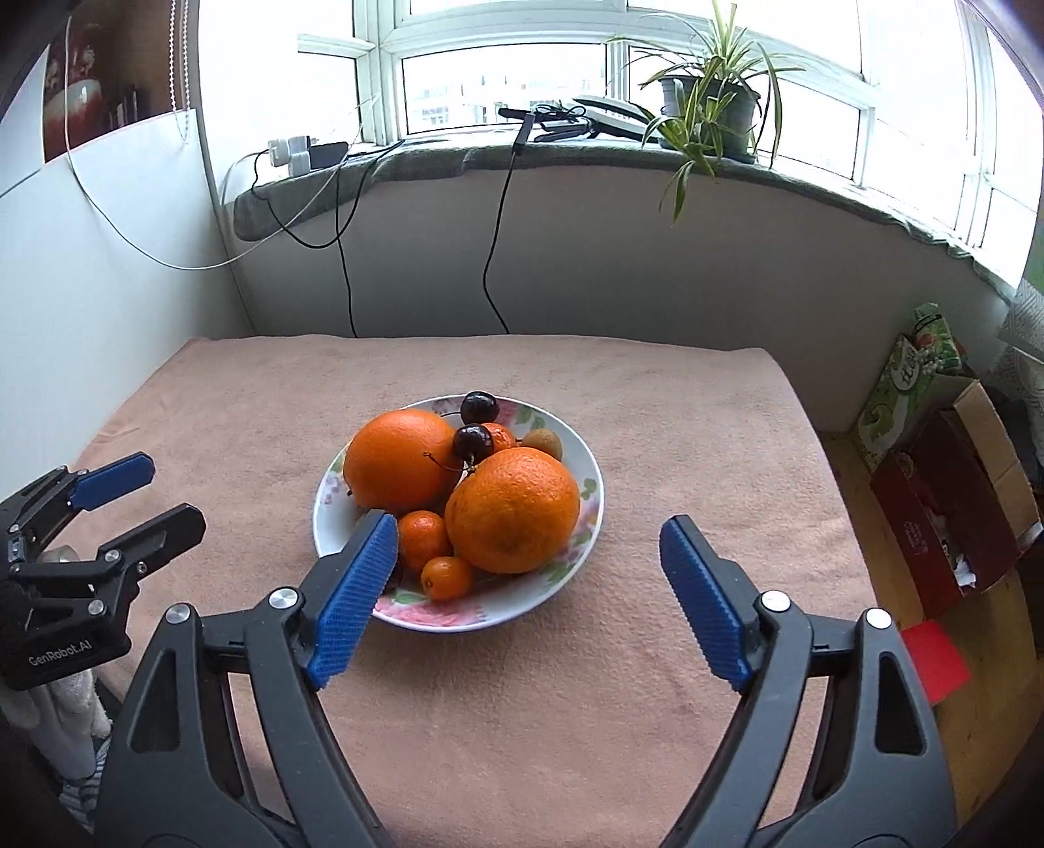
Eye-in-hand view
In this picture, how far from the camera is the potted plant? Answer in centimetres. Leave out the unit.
28.1
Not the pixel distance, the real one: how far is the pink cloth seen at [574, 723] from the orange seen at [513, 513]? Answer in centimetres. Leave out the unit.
11.4
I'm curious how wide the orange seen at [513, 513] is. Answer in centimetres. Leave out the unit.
6.8
